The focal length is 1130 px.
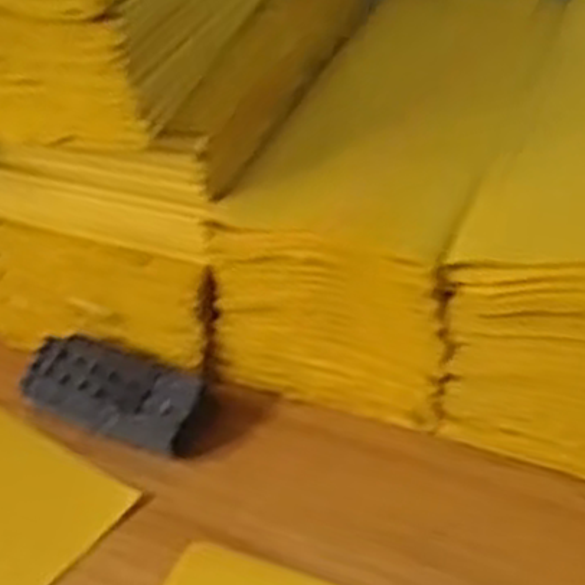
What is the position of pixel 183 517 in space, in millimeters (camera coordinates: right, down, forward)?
(-58, 119, 603)

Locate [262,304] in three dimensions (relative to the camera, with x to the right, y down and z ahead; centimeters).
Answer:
(-1.6, 0.6, 61.5)

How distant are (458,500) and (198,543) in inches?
5.48

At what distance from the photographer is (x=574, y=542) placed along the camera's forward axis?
58.3cm

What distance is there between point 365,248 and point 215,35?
143mm

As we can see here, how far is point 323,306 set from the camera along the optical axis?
603 mm

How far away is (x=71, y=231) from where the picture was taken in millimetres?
654

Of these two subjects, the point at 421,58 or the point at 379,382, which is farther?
the point at 421,58

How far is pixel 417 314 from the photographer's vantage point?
0.586 metres

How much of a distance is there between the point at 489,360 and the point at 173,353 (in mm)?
185

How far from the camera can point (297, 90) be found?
2.269ft

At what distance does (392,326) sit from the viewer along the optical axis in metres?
0.597

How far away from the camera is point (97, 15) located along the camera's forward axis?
52.4 centimetres

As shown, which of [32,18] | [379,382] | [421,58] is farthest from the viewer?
[421,58]

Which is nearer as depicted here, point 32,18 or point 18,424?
point 32,18

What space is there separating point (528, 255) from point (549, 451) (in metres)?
0.117

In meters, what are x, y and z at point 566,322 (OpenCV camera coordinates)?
(0.133, 0.014, 0.559)

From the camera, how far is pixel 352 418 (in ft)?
2.140

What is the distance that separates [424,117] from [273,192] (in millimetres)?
113

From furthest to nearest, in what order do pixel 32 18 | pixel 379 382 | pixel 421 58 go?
1. pixel 421 58
2. pixel 379 382
3. pixel 32 18

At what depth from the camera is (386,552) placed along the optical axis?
1.928ft

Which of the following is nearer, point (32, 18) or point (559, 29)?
point (32, 18)

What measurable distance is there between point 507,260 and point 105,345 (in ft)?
0.813
